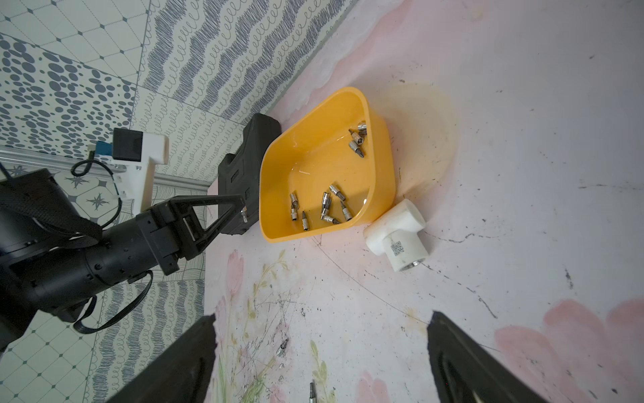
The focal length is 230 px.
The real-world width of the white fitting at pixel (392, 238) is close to 0.058 metres.
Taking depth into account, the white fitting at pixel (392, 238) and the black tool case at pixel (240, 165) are 0.377 metres apart.
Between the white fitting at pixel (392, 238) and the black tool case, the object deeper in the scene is the black tool case.
